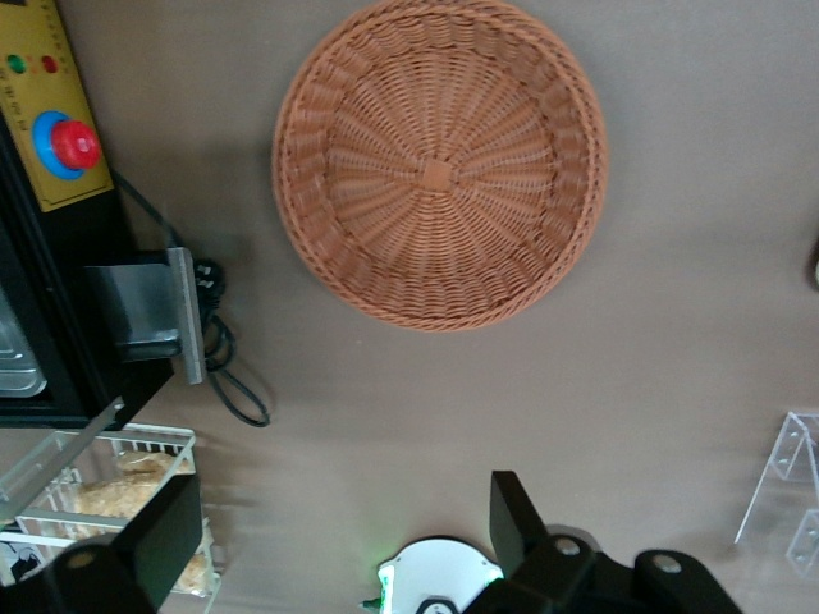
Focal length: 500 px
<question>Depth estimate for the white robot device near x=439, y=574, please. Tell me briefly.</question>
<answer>The z-distance from the camera to the white robot device near x=439, y=574 is 0.717m.</answer>
